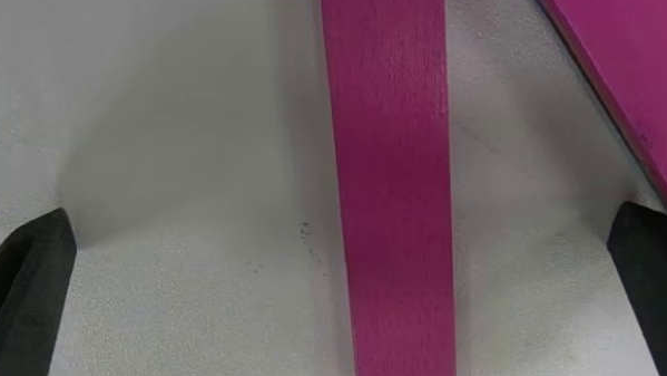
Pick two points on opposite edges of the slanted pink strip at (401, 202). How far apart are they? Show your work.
Real span ≈ 1.8 cm
Edge pixels: (339, 205), (452, 200)
Apparent span = sqrt((452 - 339)^2 + (205 - 200)^2) = 113 px
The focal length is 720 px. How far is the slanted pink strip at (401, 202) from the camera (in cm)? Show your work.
Depth = focal length * real span / apparent span = 720 * 1.8 / 113 = 11.5 cm
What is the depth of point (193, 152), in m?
0.118
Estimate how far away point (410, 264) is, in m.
0.119
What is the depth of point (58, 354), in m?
0.135
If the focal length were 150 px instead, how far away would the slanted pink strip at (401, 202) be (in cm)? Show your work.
Depth = focal length * real span / apparent span = 150 * 1.8 / 113 = 2.4 cm
